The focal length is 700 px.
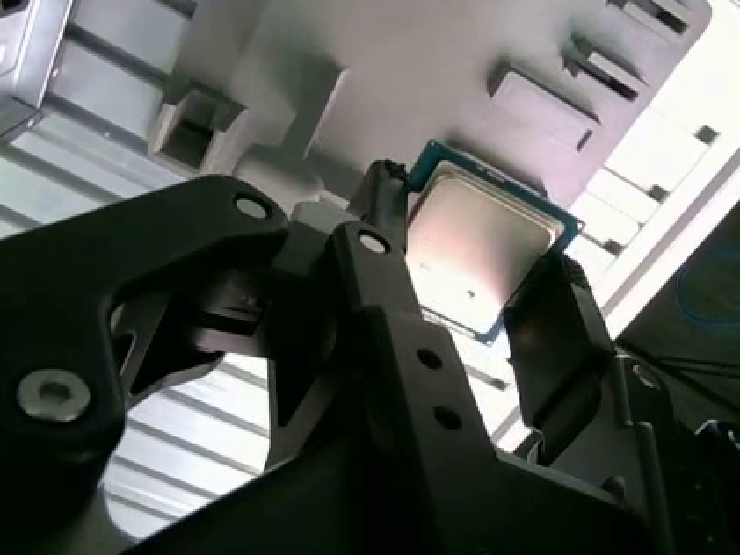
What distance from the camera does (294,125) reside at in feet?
1.209

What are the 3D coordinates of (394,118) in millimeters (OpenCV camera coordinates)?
(13, -82, 361)

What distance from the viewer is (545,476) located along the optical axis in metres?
0.086

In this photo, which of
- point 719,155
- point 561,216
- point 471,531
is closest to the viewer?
point 471,531

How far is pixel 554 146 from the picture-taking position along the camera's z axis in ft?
1.186

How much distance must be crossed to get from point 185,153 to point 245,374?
6.91 inches

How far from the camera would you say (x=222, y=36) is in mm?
348

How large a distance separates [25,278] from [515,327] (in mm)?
101

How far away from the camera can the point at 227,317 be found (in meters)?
0.108

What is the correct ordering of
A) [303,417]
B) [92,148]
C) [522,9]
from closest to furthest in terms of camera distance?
[303,417], [522,9], [92,148]

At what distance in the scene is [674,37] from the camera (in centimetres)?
30.8

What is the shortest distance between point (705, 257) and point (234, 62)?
1.228 metres

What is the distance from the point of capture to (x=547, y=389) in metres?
0.130

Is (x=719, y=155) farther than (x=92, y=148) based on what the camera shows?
No

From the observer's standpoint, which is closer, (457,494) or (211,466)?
(457,494)

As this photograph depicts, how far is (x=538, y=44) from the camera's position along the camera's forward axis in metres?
0.337

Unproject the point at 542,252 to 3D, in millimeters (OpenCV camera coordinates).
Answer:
(36, -5, 144)

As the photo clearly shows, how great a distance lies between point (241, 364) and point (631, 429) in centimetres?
38.6

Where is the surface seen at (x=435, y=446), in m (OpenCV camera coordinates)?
(0.007, 0.018, 0.075)

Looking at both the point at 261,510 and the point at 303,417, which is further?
the point at 303,417

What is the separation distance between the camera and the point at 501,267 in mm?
146

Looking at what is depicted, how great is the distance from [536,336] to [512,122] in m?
0.239

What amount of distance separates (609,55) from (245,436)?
1.122 feet
